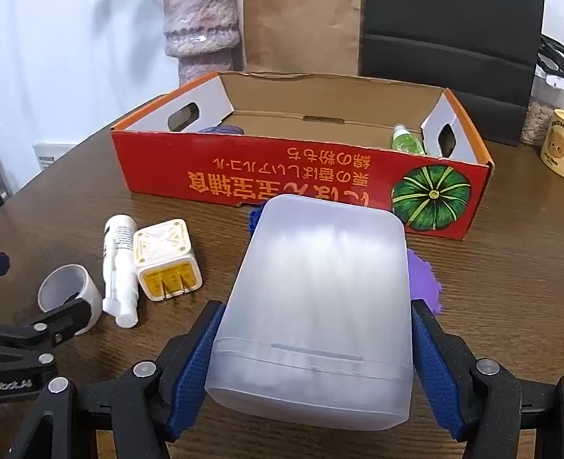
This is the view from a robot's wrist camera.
<question>Estimate the true distance between the spot at [494, 233] and the spot at [351, 168].</question>
<answer>~5.5 in</answer>
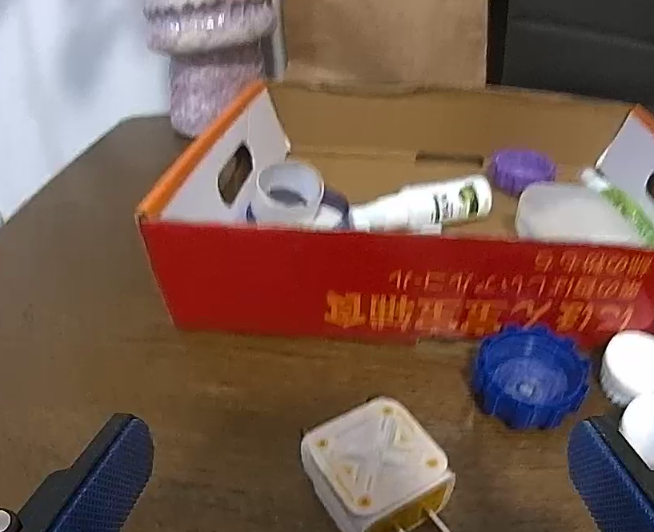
<question>Estimate the true distance between the spot at [306, 32] and the spot at [80, 495].</question>
<answer>~18.4 in</answer>
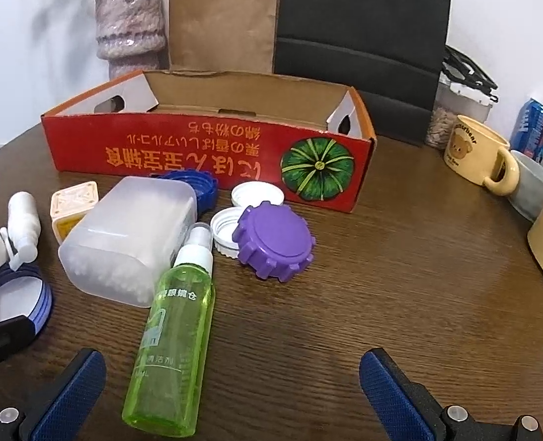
<question>Estimate the true distance between the spot at [236, 24] and the spot at [268, 411].</question>
<answer>~20.4 in</answer>
